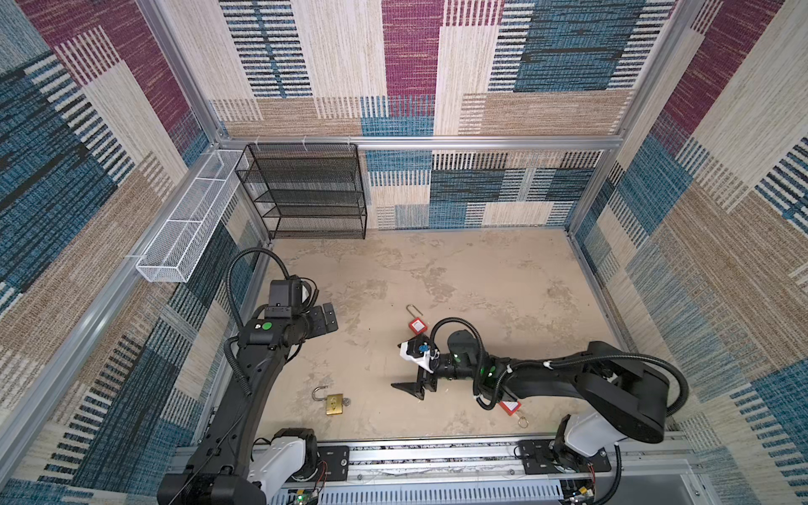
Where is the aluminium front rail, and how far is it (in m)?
(386, 468), 0.735 m
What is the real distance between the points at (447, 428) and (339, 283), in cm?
55.5
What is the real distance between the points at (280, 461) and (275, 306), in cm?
26.4
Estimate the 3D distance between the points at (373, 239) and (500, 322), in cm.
55.6
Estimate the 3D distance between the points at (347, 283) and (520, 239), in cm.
66.6
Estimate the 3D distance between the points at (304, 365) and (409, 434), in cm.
34.4
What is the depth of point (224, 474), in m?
0.38
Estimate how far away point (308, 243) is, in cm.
120.2
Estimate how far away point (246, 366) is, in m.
0.48
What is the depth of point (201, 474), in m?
0.38
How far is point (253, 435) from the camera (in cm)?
44.9
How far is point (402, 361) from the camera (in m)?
0.68
